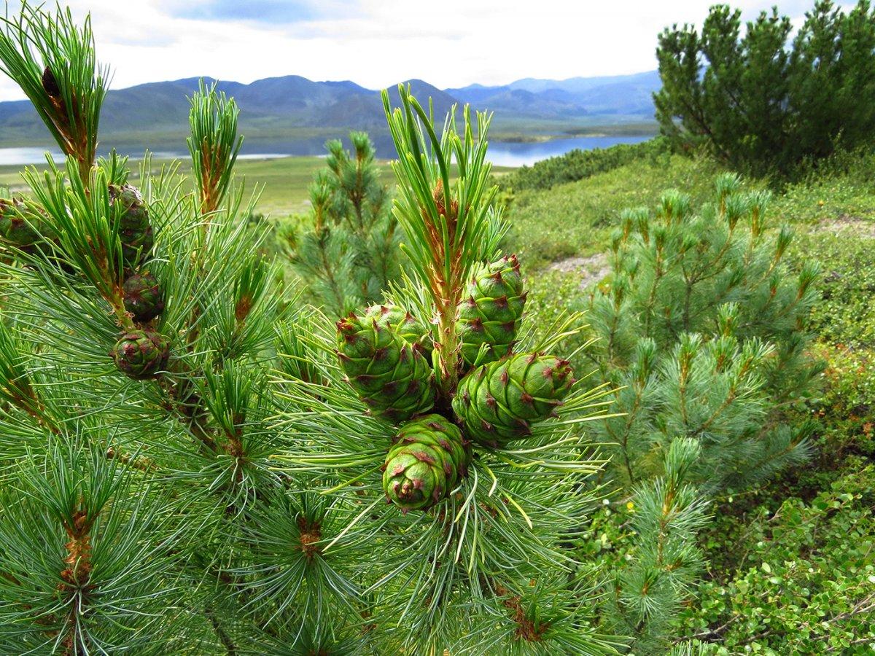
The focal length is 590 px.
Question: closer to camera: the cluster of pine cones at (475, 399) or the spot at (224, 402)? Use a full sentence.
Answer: Comparing the cluster of pine cones at (475, 399) and the spot at (224, 402), the smaller distance from the camera belongs to the cluster of pine cones at (475, 399).

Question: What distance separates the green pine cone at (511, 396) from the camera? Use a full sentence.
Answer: Along the camera's viewing axis, the green pine cone at (511, 396) is 21.1 centimetres out.

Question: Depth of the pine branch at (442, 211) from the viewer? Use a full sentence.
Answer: The pine branch at (442, 211) has a depth from the camera of 23.5 centimetres.

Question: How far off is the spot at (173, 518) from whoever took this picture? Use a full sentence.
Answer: Along the camera's viewing axis, the spot at (173, 518) is 28.1 centimetres out.

